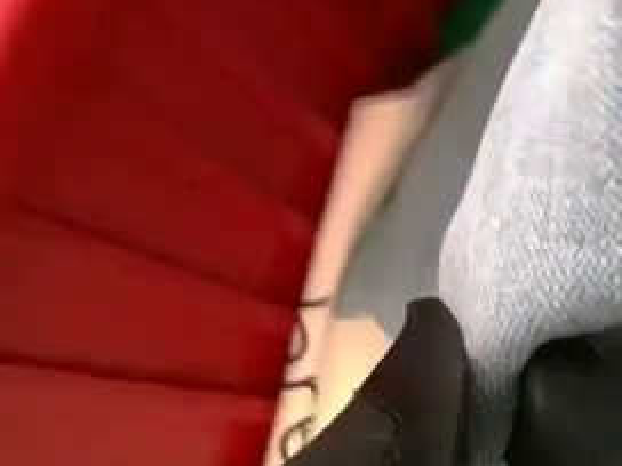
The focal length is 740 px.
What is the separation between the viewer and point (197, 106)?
0.189m

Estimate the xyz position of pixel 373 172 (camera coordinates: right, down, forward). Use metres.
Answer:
(0.023, -0.022, 0.262)

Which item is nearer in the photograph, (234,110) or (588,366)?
(588,366)

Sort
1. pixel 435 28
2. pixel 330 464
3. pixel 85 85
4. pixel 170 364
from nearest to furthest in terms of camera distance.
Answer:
pixel 330 464, pixel 85 85, pixel 170 364, pixel 435 28

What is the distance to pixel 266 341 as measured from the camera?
254 mm

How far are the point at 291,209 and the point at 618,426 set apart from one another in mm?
186

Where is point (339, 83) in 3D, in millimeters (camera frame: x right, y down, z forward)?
(10, -51, 251)

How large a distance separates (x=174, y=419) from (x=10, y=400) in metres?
0.065

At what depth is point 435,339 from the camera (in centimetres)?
9.0

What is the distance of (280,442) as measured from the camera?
0.881 ft

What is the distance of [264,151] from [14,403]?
0.097m

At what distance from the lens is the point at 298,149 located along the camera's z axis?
0.240 m

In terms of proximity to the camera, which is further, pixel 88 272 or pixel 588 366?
pixel 88 272

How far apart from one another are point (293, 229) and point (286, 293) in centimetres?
2.4

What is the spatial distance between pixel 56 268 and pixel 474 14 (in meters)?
0.222

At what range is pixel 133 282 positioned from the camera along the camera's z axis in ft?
0.615

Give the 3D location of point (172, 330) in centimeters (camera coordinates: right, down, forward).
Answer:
(-3.7, 2.6, 20.7)

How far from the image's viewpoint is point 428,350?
87mm

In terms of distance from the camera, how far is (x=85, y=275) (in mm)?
171

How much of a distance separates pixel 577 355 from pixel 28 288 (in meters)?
0.115

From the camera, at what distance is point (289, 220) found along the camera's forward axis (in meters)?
0.247

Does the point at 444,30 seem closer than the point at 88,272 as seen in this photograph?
No

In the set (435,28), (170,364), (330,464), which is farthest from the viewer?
(435,28)
